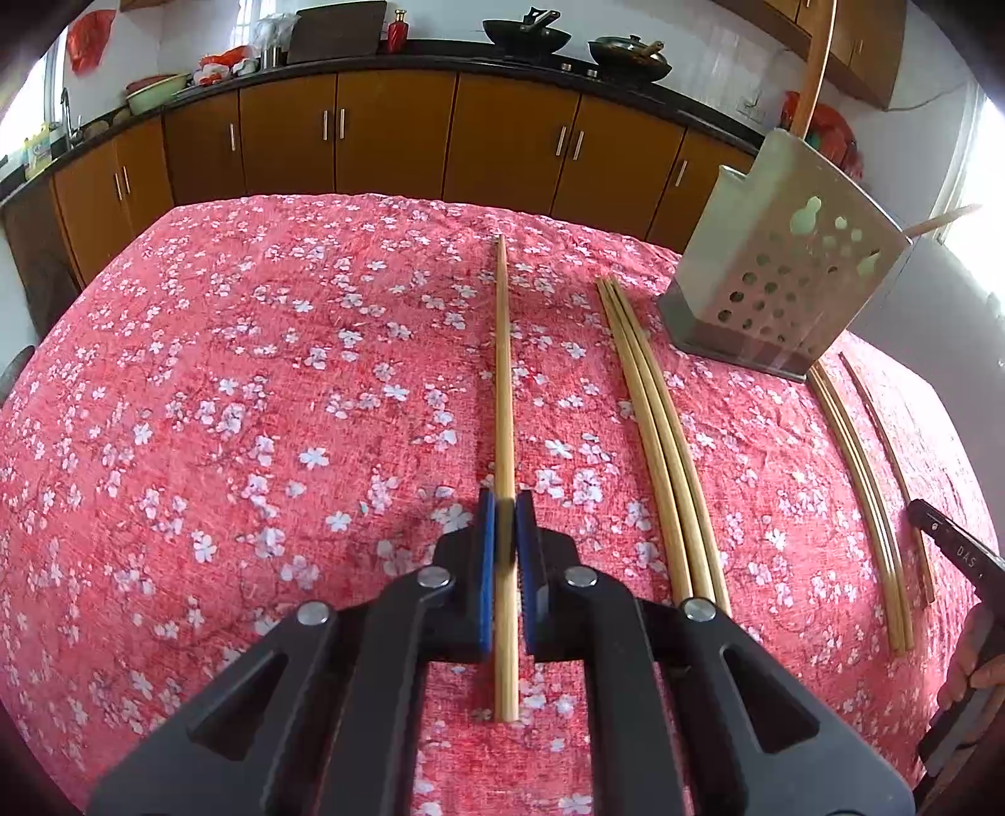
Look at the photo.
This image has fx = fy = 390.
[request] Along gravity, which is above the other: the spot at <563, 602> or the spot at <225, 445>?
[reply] The spot at <563, 602> is higher.
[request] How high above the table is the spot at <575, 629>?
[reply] It's 0.044 m up.
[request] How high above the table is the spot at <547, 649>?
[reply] It's 0.043 m up.
